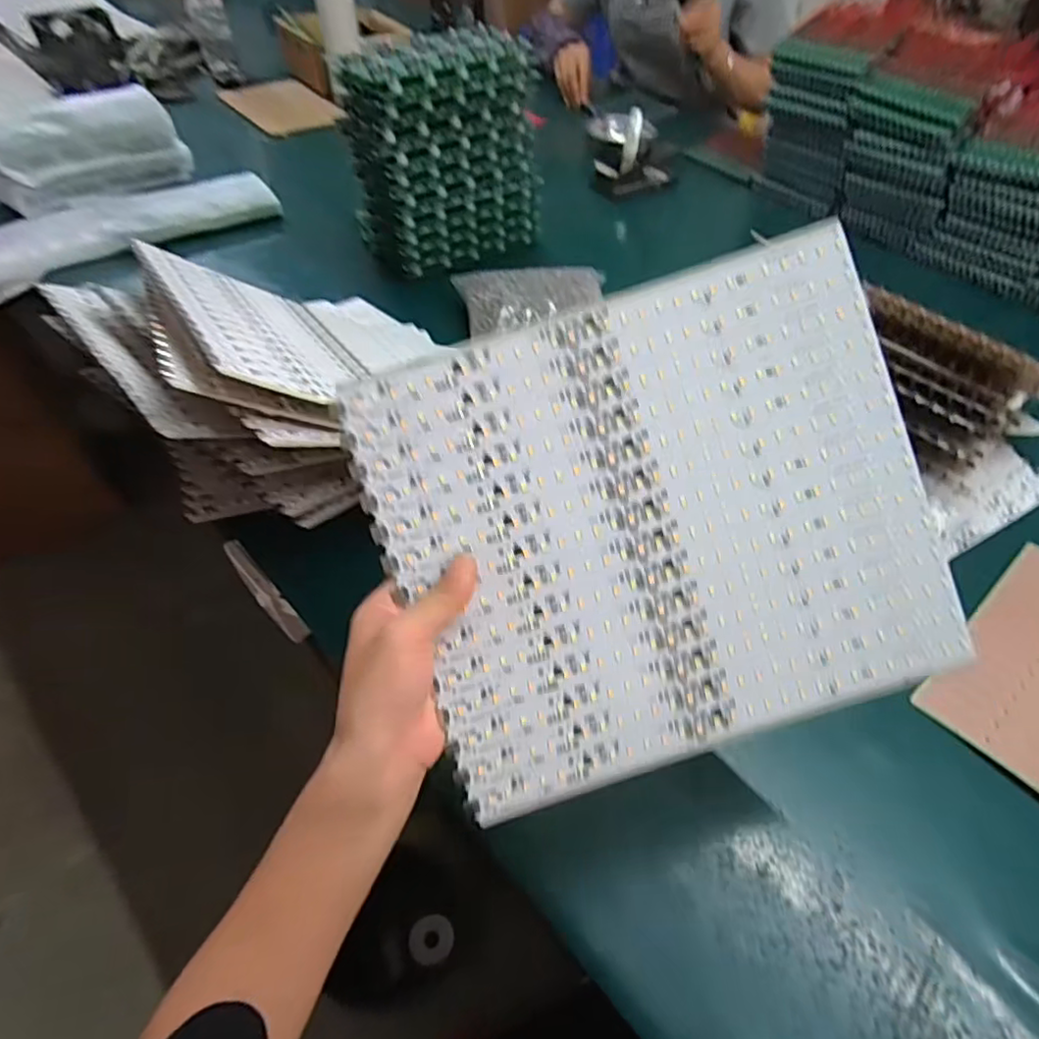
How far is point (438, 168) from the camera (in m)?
0.779
